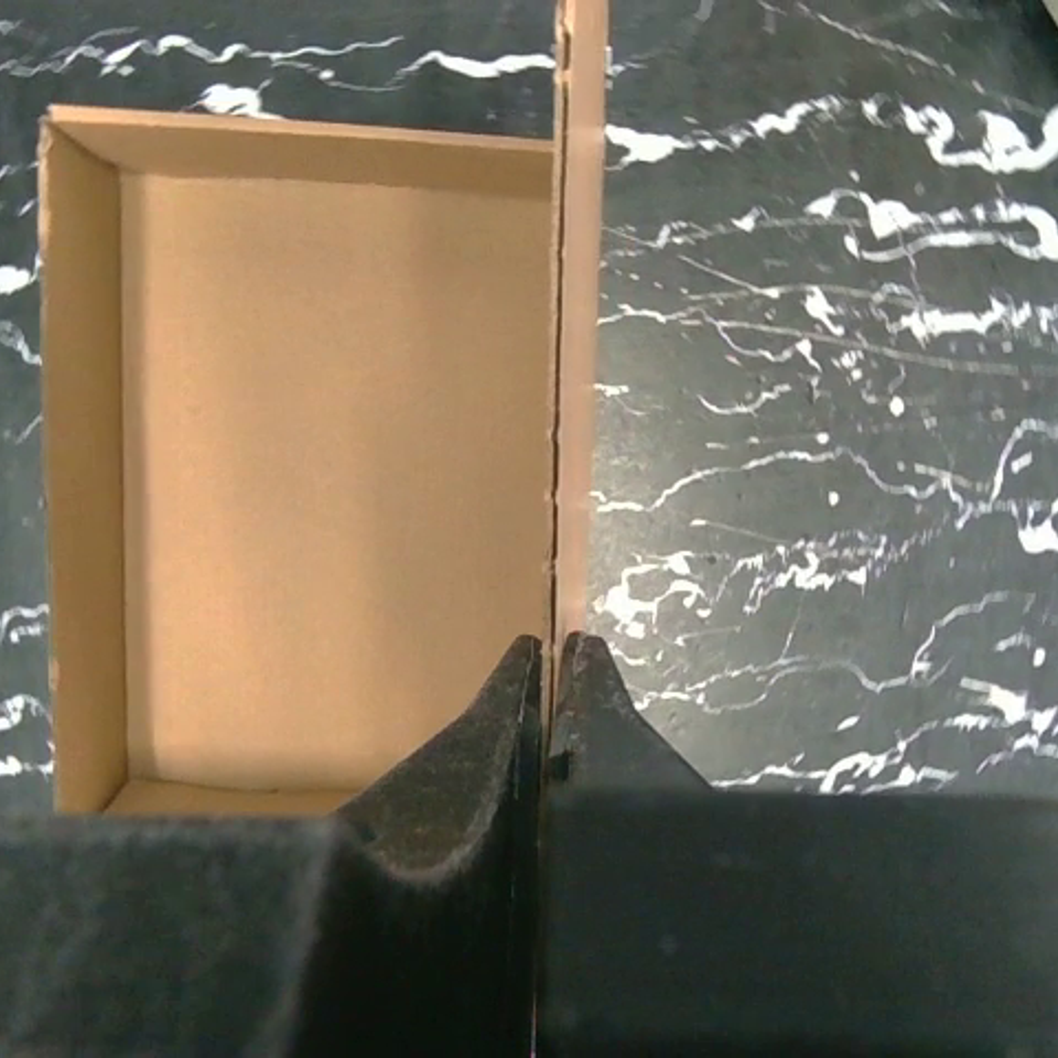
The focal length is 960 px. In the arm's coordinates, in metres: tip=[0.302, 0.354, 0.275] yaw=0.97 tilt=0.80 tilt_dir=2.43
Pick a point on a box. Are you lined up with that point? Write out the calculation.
Box: pixel (320, 347)
Where the gripper would land if lowered vertically: (512, 535)
Error right in the image ≈ -0.072 m
Error up in the image ≈ 0.073 m
Image right, in the arm's axes = (cos(yaw), sin(yaw)) = (cos(0.97), sin(0.97)) = (0.565, 0.825)
Image up, in the arm's axes = (-sin(yaw), cos(yaw)) = (-0.825, 0.565)
Move = error right * image right + error up * image up = -0.072 * (0.565, 0.825) + 0.073 * (-0.825, 0.565) = (-0.101, -0.018) m
New position = tip + move = (0.302, 0.354) + (-0.101, -0.018) = (0.201, 0.336) m
Length of the move = sqrt((-0.101)^2 + (-0.018)^2) = 0.103 m
Lined up (within 0.02 m)? 0.103 >= 0.02, so no
